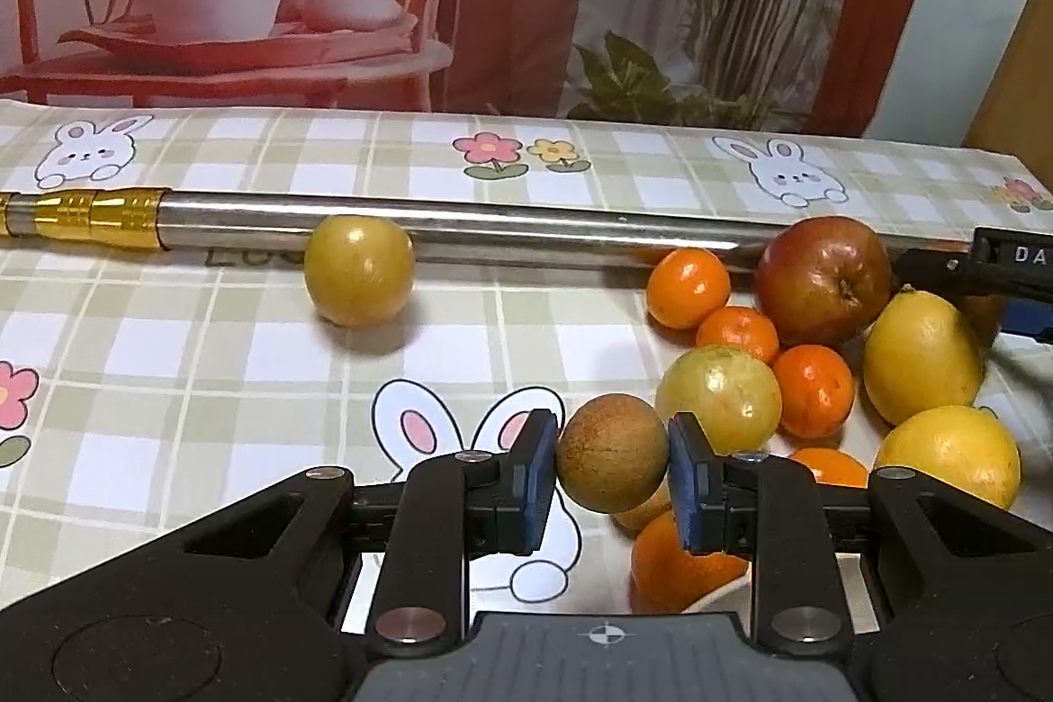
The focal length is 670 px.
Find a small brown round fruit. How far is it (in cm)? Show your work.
Position in the image: (611, 465)
Opposite edges: (612, 393), (612, 516)
Apparent span = 516 − 393 = 123 px
True span ≈ 2.6 cm
Distance from the camera = focal length × true span ÷ apparent span = 670 × 2.6 ÷ 123 = 14.2 cm
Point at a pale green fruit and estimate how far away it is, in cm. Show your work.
Position in the image: (718, 397)
Opposite edges: (671, 364), (778, 428)
Apparent span = √((778 − 671)² + (428 − 364)²) = 125 px
True span ≈ 4.7 cm
Distance from the camera = focal length × true span ÷ apparent span = 670 × 4.7 ÷ 125 = 25.2 cm
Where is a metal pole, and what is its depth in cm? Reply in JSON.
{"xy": [530, 229], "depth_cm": 30.2}
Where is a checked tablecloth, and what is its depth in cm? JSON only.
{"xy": [170, 361], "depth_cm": 22.7}
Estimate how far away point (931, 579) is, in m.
0.06
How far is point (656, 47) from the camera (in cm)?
64.2
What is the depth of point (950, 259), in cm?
27.1
